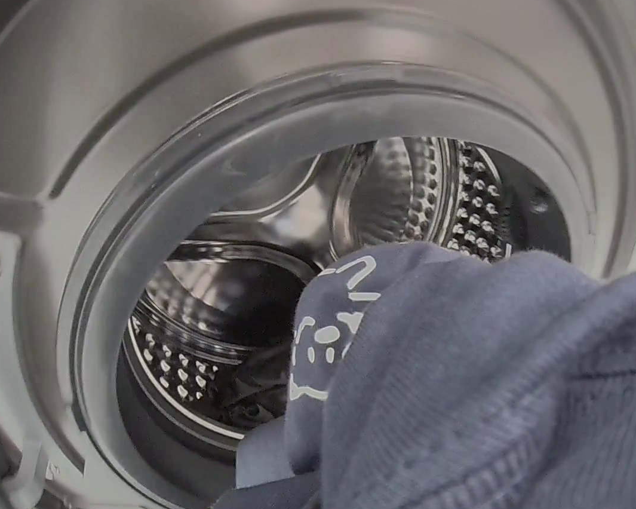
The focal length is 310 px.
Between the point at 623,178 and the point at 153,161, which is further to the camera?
the point at 623,178

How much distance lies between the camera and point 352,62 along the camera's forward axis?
3.29 inches

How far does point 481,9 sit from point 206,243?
1.233 feet

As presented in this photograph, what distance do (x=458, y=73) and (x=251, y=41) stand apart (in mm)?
67

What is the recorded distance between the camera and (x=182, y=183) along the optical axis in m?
0.08

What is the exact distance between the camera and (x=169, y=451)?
0.573 ft

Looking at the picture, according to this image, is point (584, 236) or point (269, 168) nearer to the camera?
point (269, 168)

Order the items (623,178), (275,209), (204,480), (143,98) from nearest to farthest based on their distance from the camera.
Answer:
1. (143,98)
2. (623,178)
3. (204,480)
4. (275,209)

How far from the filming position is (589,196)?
0.14 metres

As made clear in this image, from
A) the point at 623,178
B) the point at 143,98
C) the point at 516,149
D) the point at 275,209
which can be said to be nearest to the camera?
the point at 143,98

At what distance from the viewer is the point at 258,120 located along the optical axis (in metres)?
0.08

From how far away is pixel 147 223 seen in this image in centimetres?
8.6

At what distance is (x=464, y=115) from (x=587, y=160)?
0.10 metres

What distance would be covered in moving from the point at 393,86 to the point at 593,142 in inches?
5.08

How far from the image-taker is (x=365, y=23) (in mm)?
80

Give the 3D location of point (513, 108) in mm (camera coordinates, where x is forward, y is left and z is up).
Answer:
(98, -72, 59)

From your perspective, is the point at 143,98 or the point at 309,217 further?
the point at 309,217

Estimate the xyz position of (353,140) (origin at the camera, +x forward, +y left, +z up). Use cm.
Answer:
(9.1, -1.0, 3.4)

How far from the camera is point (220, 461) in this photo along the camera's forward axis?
0.22m

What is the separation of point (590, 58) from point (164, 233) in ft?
0.61

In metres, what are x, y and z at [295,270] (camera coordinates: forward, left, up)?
(0.434, 0.031, -0.021)

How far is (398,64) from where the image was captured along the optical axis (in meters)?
0.09
